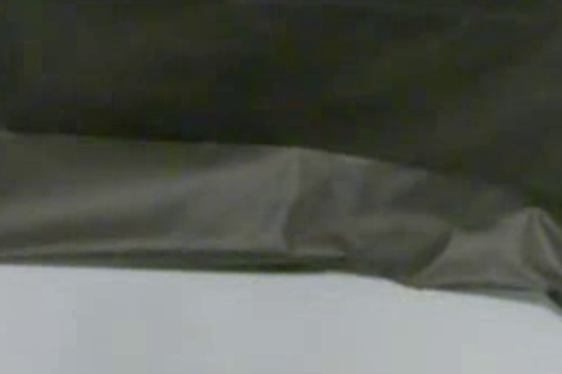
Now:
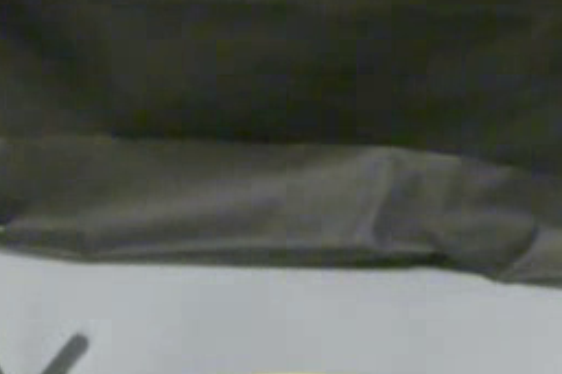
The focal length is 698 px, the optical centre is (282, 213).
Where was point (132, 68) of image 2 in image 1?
[36, 60]
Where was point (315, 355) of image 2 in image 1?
[220, 362]
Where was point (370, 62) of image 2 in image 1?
[283, 59]
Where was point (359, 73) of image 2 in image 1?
[271, 70]
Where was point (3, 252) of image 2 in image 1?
out of view
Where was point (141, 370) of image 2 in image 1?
out of view
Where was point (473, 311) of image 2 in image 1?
[381, 317]
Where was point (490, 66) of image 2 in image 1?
[407, 67]
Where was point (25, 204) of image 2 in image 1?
out of view
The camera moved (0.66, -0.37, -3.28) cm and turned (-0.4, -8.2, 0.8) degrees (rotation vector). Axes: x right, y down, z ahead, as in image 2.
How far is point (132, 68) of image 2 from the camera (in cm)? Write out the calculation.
In image 1: (36, 60)
Lens distortion: too large to triangulate
Estimated depth ≈ 83.2 cm
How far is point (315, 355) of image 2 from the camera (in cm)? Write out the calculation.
In image 1: (220, 362)
Lens distortion: too large to triangulate
Estimated depth ≈ 108.0 cm
